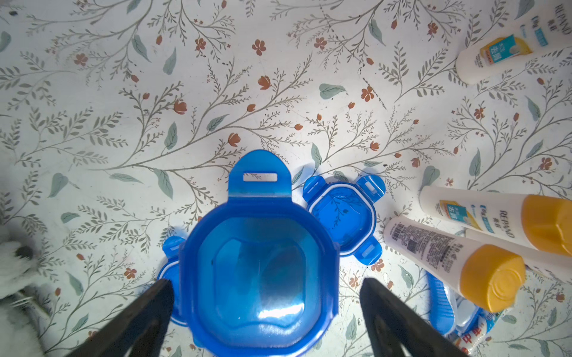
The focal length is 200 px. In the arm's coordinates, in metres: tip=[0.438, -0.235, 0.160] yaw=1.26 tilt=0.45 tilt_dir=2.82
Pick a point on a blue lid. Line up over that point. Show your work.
Blue lid: pixel (260, 246)
Where the gripper would land: (272, 219)
Error right in the picture ≈ -0.006 m
Error up in the picture ≈ 0.016 m (measured parallel to the ground, though from here the point appears below the landing spot)
Picture right, in the arm's axes = (cos(yaw), sin(yaw)) = (cos(1.26), sin(1.26)) = (0.306, 0.952)
Picture up, in the arm's axes = (-sin(yaw), cos(yaw)) = (-0.952, 0.306)
Move = error right × picture right + error up × picture up = -0.006 × (0.306, 0.952) + 0.016 × (-0.952, 0.306) = (-0.017, -0.001) m
Goal = tip + move = (0.438, -0.235) + (-0.017, -0.001) = (0.421, -0.236) m
Length of the move = √((-0.017)² + (-0.001)²) = 0.017 m
Lined up before the move (within 0.02 m)? 0.017 < 0.02, so yes
